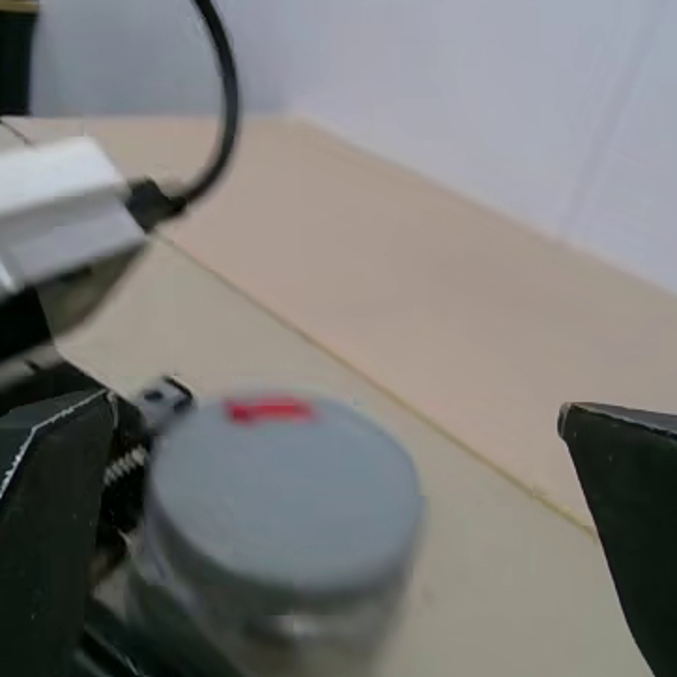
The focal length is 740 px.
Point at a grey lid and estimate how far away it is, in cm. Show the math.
Pixel: (328, 515)
Edges: (148, 502), (421, 502)
Apparent span = 421 − 148 = 273 px
Real span ≈ 5.2 cm
Distance from the camera = focal length × real span / apparent span = 740 × 5.2 / 273 = 14.1 cm
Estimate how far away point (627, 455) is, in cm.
8.7
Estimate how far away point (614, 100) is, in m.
0.665
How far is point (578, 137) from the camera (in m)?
0.692
